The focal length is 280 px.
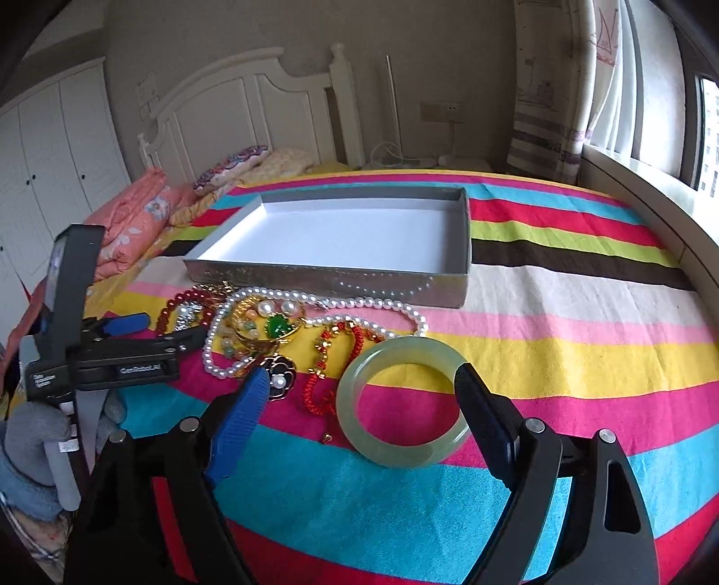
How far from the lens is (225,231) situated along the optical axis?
325 mm

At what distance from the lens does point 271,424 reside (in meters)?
0.150

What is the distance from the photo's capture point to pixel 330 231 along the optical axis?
313mm

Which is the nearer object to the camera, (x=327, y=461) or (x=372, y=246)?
(x=327, y=461)

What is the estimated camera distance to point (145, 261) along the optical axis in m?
0.798

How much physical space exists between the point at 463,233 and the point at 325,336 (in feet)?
0.528

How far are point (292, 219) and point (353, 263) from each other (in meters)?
0.149

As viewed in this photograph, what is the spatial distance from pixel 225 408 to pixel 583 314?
0.794ft

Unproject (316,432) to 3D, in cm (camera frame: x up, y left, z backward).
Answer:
(-7.7, 2.6, -14.4)

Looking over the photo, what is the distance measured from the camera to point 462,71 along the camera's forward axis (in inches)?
29.72

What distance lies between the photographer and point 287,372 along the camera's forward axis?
16.2 centimetres

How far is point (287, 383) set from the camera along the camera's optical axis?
0.163 meters

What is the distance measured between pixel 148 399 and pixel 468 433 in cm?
23.7

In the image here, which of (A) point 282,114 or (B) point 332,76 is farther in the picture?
(A) point 282,114

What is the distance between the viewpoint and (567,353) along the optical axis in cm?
14.9

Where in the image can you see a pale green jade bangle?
(403, 400)

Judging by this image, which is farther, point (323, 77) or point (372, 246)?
point (323, 77)

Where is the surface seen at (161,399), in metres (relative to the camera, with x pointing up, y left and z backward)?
(-0.081, 0.160, -0.168)
